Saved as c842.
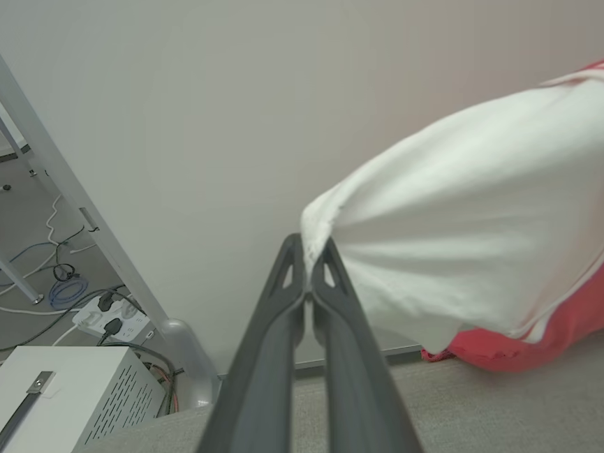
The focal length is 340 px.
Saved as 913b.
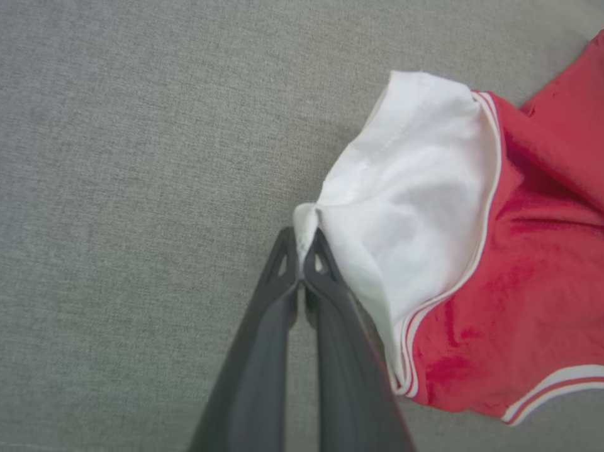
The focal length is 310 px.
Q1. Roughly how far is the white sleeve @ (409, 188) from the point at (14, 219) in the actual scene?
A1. They're about 17.9 centimeters apart.

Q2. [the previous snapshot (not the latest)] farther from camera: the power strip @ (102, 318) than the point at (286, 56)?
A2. yes

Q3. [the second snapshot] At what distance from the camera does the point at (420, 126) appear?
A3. It's roughly 14.2 centimeters from the lens.

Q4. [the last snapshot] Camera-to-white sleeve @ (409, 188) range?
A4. Roughly 14.1 centimeters.

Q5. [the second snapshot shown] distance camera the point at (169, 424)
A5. The depth is 13.8 centimeters.

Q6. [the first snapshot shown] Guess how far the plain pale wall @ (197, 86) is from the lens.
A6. Around 30.6 centimeters.

